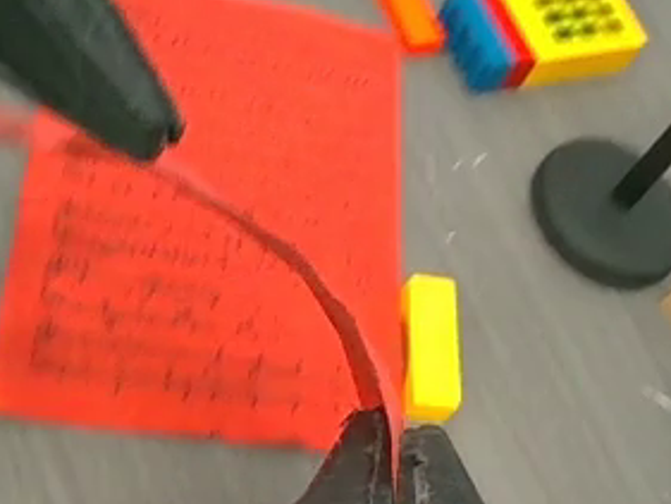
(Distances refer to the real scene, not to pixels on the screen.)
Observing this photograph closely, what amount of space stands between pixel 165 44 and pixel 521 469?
32.2cm

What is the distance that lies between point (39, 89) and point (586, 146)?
0.565 metres

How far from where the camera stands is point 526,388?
584mm

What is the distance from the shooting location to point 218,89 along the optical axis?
62.4 cm

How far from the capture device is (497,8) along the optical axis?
0.689 metres

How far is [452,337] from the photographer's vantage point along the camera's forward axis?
0.556m

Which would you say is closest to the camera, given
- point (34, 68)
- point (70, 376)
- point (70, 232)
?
point (34, 68)

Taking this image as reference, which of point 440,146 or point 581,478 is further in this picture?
point 440,146

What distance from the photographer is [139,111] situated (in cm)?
14.5

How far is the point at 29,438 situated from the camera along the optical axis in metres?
0.490

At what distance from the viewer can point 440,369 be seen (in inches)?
21.42

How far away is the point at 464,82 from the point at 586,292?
0.538ft

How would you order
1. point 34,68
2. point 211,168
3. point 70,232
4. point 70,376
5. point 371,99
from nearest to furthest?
point 34,68 → point 70,376 → point 70,232 → point 211,168 → point 371,99

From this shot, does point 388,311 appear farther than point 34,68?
Yes

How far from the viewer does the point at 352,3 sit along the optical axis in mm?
694

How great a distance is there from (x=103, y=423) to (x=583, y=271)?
1.003 feet

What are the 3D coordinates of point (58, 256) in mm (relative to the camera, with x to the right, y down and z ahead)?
(-139, 3, 538)

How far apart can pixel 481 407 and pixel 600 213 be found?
161 millimetres

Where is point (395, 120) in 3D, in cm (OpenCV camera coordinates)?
(3.9, -8.1, 65.3)

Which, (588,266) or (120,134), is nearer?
(120,134)

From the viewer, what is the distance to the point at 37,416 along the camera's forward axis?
0.493 meters

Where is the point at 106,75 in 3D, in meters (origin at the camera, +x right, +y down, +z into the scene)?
(-0.030, -0.023, 0.141)
